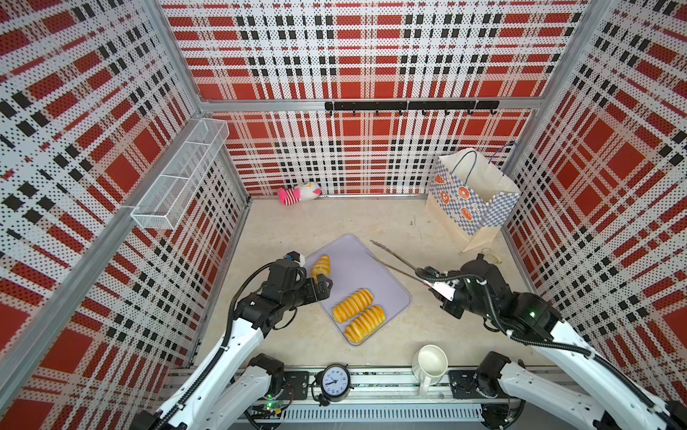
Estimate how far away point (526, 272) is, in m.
1.037
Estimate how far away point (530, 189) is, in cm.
101.4
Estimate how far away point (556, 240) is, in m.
0.891
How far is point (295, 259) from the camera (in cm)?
71.5
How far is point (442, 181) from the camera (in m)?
0.993
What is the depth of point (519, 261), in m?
1.070
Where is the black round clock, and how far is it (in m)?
(332, 383), 0.728 m
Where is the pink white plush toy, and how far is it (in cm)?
(287, 196), 115.1 cm
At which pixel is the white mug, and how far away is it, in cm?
(429, 363), 78.6 cm
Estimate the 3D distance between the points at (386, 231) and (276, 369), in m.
0.650
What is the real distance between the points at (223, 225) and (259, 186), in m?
0.252
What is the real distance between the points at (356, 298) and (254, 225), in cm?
58.0
